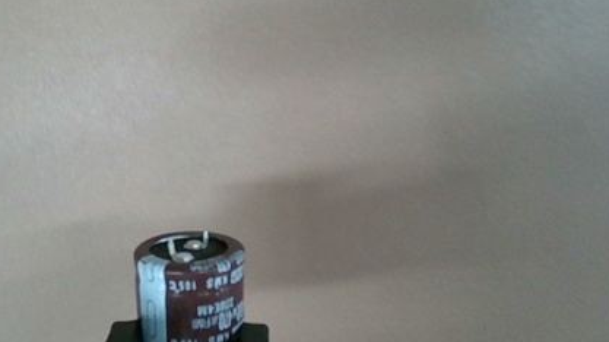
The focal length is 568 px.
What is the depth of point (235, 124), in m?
0.230
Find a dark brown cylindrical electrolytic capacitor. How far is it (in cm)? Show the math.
Position in the image: (191, 325)
Endpoints: (140, 328), (240, 328)
Apparent span = 240 − 140 = 100 px
True span ≈ 2.6 cm
Distance from the camera = focal length × true span ÷ apparent span = 568 × 2.6 ÷ 100 = 14.8 cm
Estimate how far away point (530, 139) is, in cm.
22.1
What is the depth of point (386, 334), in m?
0.238
